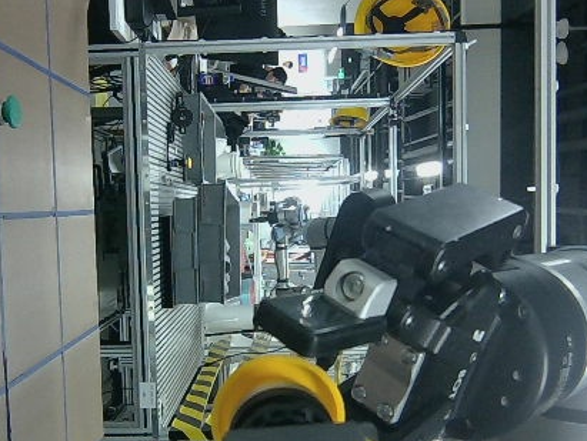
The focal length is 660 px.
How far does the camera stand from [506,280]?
27.4 cm

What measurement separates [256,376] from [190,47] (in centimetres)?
192.3

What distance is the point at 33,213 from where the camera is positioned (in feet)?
3.338

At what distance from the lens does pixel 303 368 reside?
0.182 m

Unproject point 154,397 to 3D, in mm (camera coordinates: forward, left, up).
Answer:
(1910, 408, -523)

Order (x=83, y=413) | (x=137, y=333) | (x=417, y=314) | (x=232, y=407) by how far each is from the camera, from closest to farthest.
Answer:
(x=232, y=407), (x=417, y=314), (x=83, y=413), (x=137, y=333)

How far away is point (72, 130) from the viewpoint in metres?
1.224

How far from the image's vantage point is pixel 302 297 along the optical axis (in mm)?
204

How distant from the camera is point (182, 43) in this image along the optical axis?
78.32 inches

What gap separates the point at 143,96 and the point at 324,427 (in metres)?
1.899

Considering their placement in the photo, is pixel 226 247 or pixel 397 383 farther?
pixel 226 247

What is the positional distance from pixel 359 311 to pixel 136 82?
1847mm

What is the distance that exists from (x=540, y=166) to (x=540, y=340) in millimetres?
1093

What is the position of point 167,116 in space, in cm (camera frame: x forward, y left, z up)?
(226.9, 43.2, 35.8)

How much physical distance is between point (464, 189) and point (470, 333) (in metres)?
0.054

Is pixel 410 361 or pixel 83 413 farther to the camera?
pixel 83 413

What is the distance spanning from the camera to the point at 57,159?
3.752 feet

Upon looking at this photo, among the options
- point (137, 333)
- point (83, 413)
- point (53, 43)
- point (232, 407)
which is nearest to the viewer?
point (232, 407)

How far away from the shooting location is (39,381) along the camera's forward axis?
1011 millimetres

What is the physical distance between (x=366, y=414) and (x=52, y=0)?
1.102 m

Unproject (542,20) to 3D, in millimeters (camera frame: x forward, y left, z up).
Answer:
(1284, -458, 369)

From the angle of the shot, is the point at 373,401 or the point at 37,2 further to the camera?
the point at 37,2

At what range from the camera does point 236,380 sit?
0.181m
